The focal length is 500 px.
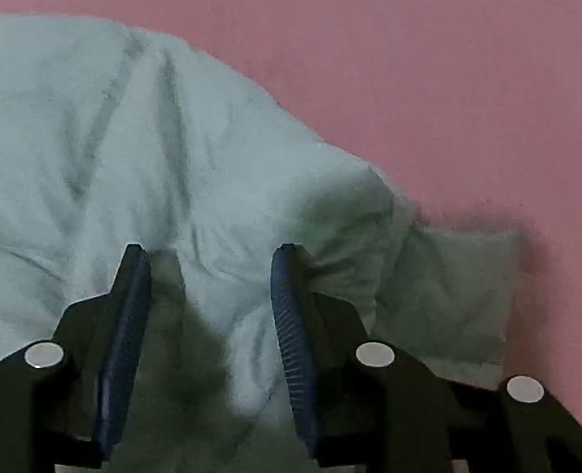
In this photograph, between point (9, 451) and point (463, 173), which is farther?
point (463, 173)

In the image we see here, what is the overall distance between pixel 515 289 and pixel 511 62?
181 millimetres

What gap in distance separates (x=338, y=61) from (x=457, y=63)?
8.7cm

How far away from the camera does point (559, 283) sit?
0.778 ft

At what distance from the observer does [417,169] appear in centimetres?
26.7

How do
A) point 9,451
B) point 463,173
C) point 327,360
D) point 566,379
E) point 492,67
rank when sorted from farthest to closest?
1. point 492,67
2. point 463,173
3. point 566,379
4. point 327,360
5. point 9,451

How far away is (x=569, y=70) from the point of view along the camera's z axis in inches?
12.98

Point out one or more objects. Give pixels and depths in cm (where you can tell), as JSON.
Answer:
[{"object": "jacket", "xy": [15, 115]}, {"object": "bed sheet", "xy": [536, 69], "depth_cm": 32.5}]

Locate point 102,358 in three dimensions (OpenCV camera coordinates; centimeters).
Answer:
(-3.1, 2.2, 8.1)

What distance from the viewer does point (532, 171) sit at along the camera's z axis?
0.898ft

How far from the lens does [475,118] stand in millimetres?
292

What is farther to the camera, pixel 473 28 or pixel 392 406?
pixel 473 28

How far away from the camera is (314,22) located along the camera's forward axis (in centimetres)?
32.6

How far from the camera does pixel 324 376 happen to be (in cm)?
8.4

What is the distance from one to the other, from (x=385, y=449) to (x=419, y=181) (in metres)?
0.21

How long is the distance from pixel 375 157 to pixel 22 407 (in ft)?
0.76

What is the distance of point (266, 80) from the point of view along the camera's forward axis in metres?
0.29

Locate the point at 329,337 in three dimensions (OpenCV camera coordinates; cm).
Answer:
(0.7, 1.9, 9.4)
